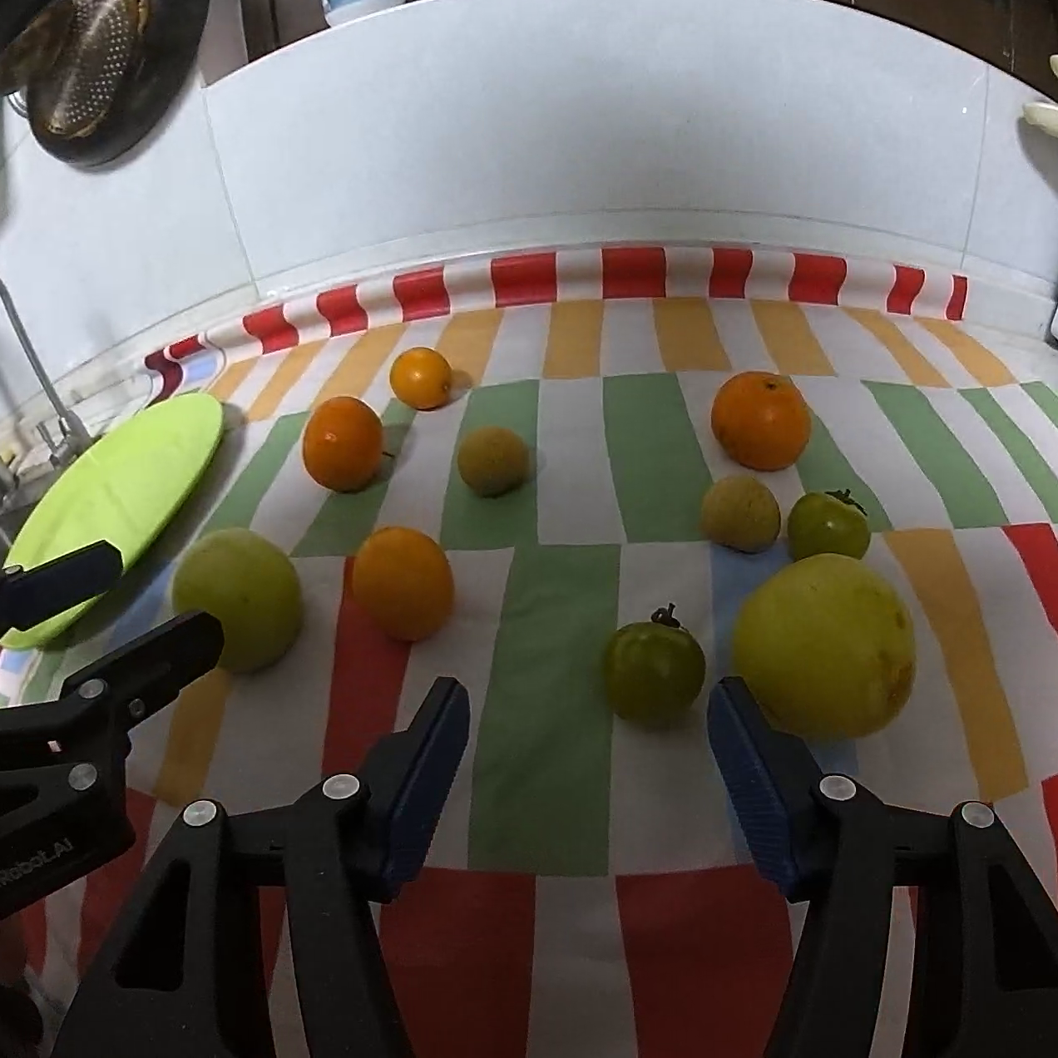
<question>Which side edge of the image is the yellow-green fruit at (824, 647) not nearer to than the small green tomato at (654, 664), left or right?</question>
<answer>Left</answer>
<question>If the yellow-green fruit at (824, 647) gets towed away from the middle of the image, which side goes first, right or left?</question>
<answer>Right</answer>
